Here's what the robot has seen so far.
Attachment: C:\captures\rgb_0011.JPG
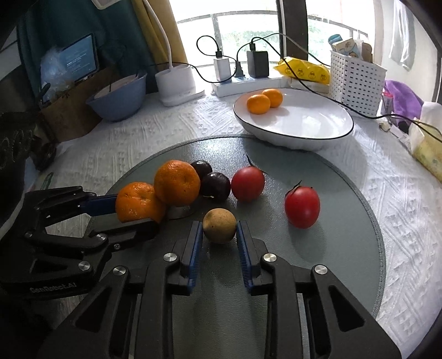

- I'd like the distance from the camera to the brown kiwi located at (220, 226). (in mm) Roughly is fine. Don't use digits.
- one hundred twelve millimetres
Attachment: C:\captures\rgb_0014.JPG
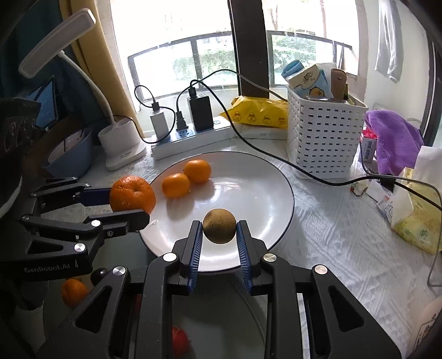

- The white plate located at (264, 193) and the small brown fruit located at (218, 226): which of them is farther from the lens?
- the white plate
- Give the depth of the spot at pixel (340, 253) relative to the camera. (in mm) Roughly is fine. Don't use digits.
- one hundred thirty-three millimetres
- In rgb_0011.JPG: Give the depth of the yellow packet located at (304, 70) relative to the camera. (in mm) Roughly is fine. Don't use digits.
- two hundred ninety-one millimetres
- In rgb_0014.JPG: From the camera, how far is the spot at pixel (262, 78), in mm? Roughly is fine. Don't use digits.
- three hundred nineteen millimetres
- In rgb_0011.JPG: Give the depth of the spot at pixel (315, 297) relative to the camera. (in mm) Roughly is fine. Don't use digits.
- fifty millimetres
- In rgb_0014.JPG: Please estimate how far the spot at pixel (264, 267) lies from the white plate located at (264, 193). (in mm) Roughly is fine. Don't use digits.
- one hundred thirty-six millimetres
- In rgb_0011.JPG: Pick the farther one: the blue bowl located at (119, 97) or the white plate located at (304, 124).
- the blue bowl
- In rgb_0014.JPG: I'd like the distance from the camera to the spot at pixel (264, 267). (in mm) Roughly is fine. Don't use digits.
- seventy-three millimetres
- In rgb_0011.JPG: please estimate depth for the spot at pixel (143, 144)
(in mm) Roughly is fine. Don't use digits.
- two hundred fifty-one millimetres
